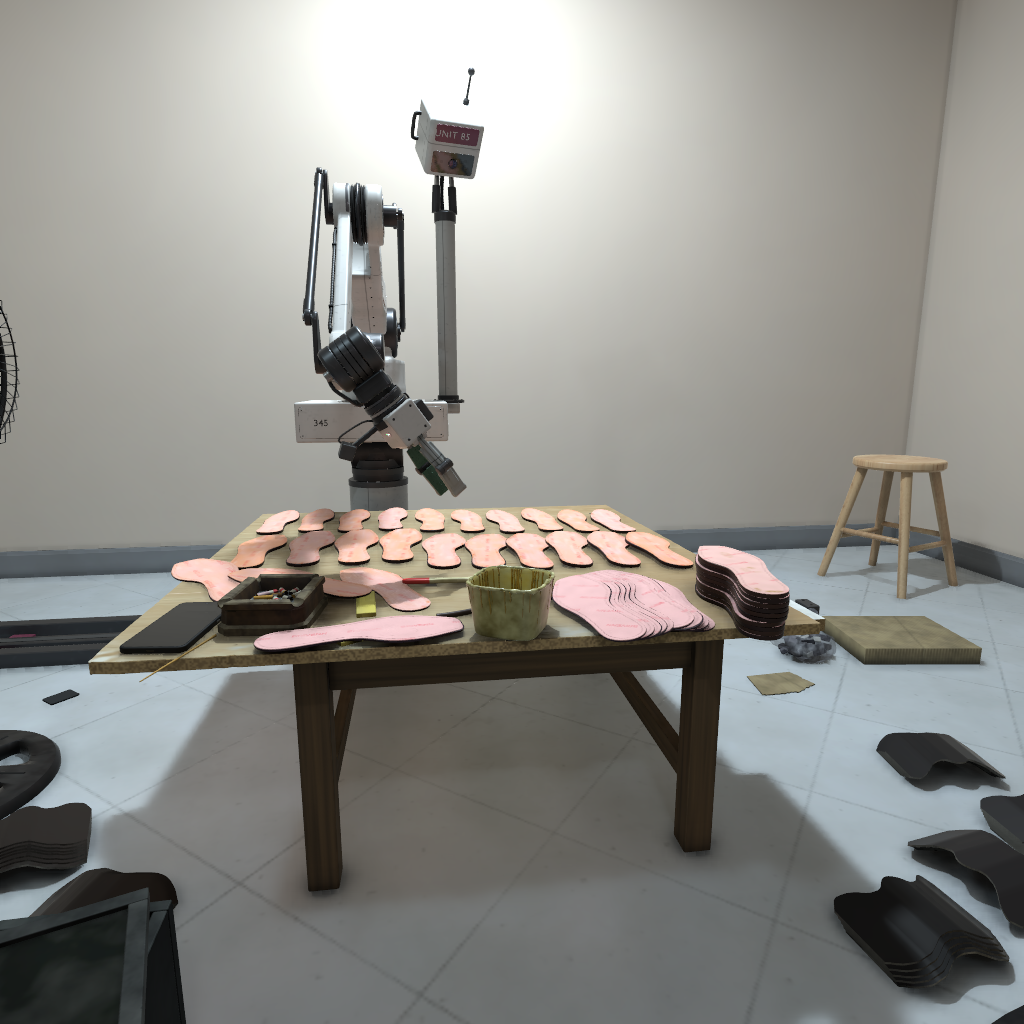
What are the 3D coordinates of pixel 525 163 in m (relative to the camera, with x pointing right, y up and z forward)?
(0.050, 1.295, 2.432)

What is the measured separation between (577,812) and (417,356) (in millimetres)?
1847

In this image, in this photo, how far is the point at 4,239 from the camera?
2243mm

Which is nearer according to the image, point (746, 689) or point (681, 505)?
point (746, 689)

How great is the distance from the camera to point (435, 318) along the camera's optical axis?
249.2 cm

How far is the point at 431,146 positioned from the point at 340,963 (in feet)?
5.447

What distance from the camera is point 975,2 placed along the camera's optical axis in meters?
2.463

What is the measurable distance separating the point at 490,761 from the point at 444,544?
425mm

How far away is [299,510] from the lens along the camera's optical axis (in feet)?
8.385

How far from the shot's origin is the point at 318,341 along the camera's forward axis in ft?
3.435

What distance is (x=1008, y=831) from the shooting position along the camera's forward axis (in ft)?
3.369

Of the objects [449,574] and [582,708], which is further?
[582,708]

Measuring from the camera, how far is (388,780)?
1.194m

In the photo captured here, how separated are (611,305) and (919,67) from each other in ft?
5.006

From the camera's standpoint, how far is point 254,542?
1277 mm

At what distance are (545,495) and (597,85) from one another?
60.64 inches

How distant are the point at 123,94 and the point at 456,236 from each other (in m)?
1.192

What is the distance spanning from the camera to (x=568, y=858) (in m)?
0.997

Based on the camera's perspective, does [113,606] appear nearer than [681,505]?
Yes

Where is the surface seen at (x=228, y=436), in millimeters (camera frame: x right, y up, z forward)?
(-1068, 284, 2467)

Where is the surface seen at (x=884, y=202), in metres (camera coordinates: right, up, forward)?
(1.509, 1.254, 2.652)

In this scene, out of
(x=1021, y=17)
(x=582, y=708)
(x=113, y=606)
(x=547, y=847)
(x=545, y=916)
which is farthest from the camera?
(x=1021, y=17)

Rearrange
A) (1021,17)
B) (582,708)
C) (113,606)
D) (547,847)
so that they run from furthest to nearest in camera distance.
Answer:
(1021,17) > (113,606) > (582,708) > (547,847)
